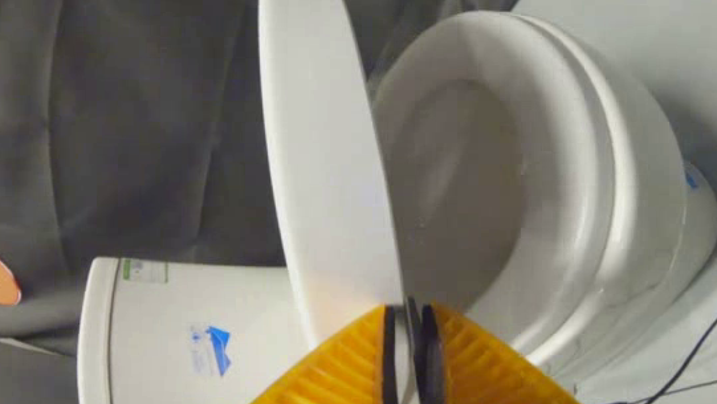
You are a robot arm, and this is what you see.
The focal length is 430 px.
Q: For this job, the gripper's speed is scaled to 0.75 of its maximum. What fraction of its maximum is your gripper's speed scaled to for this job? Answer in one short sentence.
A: The gripper's speed is scaled to 0.75 of its maximum.
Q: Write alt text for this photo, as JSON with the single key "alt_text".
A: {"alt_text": "Wrist-camera view of a gripper at the raised lid of a white toilet, with dark fabric behind it."}
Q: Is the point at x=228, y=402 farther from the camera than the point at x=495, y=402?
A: Yes.
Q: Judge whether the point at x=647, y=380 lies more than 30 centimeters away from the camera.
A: Yes.
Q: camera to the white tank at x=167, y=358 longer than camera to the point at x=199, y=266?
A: No.
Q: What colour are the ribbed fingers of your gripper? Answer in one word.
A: Orange
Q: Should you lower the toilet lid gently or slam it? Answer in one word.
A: Gently
